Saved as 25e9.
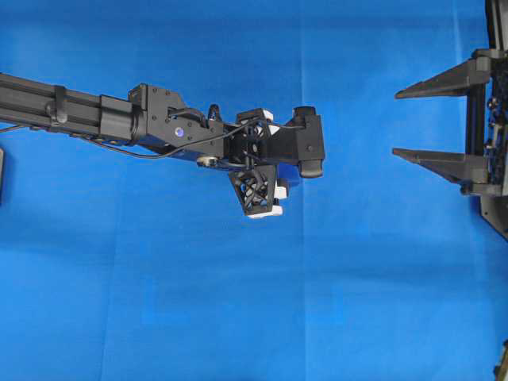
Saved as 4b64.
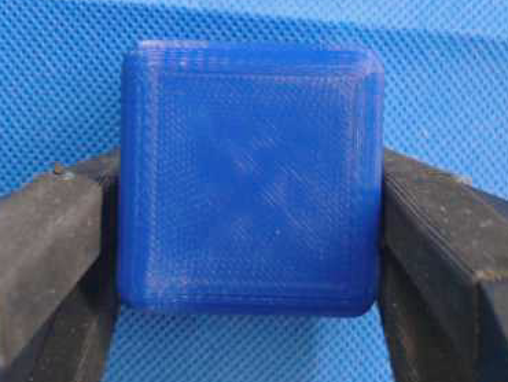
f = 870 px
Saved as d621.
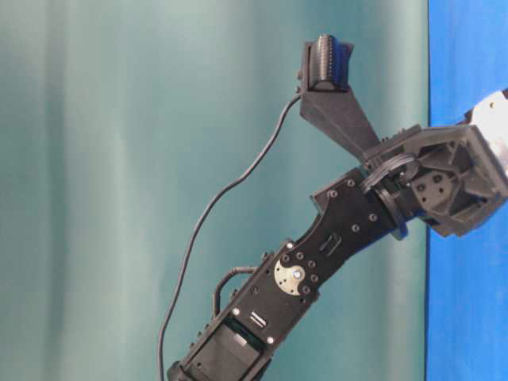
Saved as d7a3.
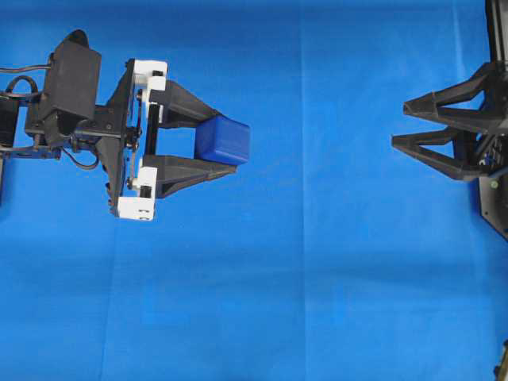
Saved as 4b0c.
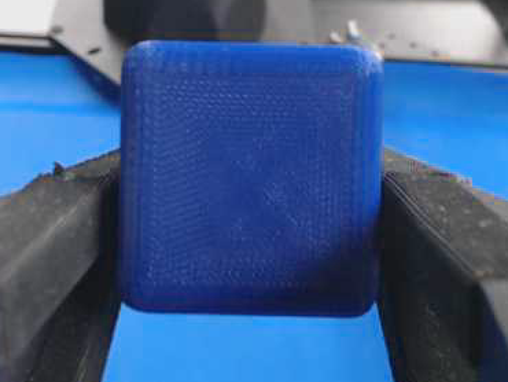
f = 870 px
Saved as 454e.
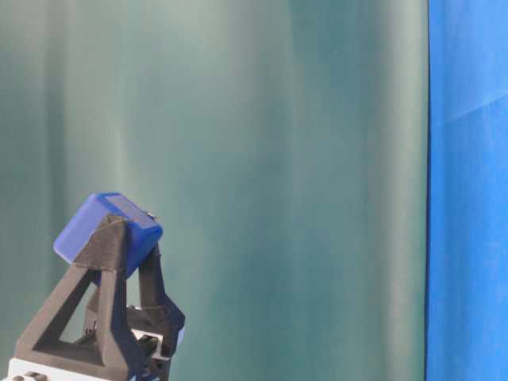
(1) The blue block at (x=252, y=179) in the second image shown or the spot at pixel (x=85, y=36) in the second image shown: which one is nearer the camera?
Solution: the blue block at (x=252, y=179) in the second image shown
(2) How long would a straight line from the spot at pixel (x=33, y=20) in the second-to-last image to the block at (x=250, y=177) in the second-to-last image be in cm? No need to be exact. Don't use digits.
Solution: sixty-one centimetres
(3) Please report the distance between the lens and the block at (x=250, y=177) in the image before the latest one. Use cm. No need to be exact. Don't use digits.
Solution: thirteen centimetres
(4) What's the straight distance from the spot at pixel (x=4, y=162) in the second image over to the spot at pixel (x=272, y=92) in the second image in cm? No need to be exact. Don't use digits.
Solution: six centimetres
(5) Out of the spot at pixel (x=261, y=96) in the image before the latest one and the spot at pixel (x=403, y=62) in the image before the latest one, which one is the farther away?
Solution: the spot at pixel (x=403, y=62) in the image before the latest one
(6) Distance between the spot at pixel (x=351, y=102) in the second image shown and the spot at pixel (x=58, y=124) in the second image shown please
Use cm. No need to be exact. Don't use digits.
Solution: six centimetres
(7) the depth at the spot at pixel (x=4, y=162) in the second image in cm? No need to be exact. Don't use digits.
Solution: seventeen centimetres
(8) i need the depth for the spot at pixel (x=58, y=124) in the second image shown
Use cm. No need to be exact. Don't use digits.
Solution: seventeen centimetres
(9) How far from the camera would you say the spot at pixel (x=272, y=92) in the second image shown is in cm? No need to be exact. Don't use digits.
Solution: thirteen centimetres
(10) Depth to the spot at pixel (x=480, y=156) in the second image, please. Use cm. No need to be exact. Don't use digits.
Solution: seventeen centimetres
